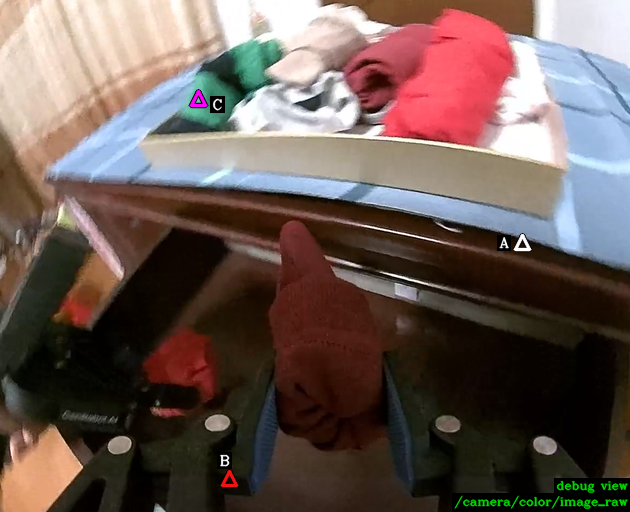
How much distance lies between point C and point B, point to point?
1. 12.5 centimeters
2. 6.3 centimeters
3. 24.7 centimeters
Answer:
3
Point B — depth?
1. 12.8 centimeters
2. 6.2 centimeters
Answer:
2
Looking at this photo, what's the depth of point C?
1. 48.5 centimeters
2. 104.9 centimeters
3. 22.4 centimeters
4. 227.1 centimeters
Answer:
3
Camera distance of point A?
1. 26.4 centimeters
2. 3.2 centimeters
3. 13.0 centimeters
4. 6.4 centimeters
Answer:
3
